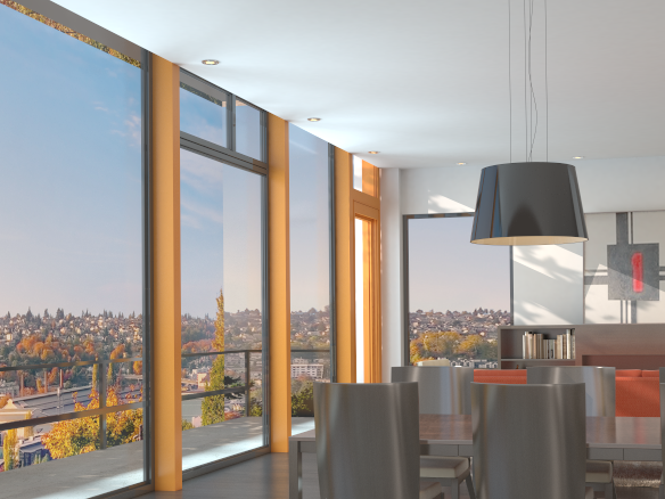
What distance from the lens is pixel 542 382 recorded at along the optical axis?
5.43 m

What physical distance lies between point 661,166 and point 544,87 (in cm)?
407

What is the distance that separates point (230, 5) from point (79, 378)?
2.57 m

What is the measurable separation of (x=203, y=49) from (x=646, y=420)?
4.08m

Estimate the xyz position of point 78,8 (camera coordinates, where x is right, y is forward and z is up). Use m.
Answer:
(-1.54, 6.35, 1.46)

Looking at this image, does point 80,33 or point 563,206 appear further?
point 80,33

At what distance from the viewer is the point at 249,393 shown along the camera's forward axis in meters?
9.20

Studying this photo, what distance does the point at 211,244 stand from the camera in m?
8.57

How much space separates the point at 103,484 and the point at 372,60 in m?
3.57

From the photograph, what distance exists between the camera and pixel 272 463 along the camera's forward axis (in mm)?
8773

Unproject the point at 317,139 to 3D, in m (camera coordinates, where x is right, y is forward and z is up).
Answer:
(-0.16, 11.14, 1.20)

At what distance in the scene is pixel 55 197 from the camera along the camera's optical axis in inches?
256

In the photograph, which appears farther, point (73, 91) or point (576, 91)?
point (576, 91)

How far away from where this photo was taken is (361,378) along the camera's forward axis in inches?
476

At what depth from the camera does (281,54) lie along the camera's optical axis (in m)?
7.36

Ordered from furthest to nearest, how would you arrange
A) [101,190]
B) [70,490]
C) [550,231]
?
[101,190] > [70,490] > [550,231]

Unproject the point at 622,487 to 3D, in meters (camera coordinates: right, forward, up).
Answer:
(2.10, 7.15, -1.72)

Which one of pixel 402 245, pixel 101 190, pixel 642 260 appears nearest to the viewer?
pixel 101 190

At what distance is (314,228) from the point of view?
11.0 m

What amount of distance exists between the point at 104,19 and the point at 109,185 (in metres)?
1.14

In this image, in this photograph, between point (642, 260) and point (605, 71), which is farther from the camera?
point (642, 260)

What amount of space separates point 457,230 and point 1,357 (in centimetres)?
759

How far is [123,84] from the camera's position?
7.33m
